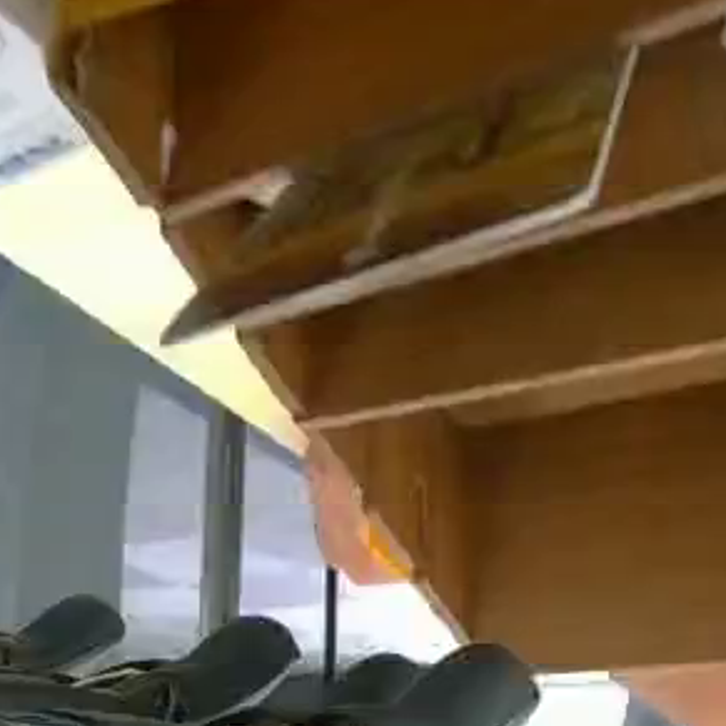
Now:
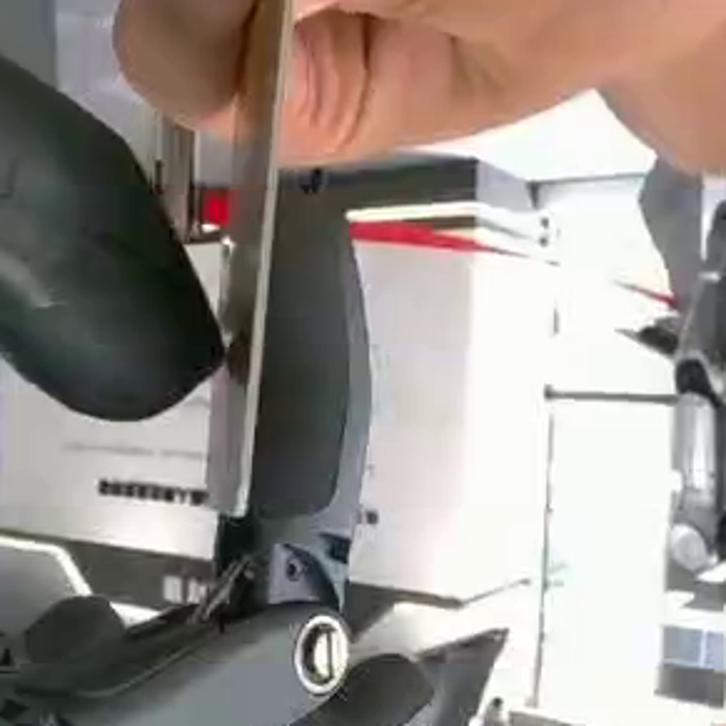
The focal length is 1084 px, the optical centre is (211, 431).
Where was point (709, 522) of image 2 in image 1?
out of view
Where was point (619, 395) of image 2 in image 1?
out of view
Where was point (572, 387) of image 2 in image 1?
out of view
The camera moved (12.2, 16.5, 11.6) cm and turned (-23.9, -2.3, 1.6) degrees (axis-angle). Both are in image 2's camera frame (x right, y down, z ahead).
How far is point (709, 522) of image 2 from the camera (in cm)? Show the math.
Match in image 1: out of view, so can't triangulate
Depth by eye ≈ 184.0 cm
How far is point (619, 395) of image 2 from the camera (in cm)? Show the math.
Match in image 1: out of view, so can't triangulate
Depth by eye ≈ 554.3 cm
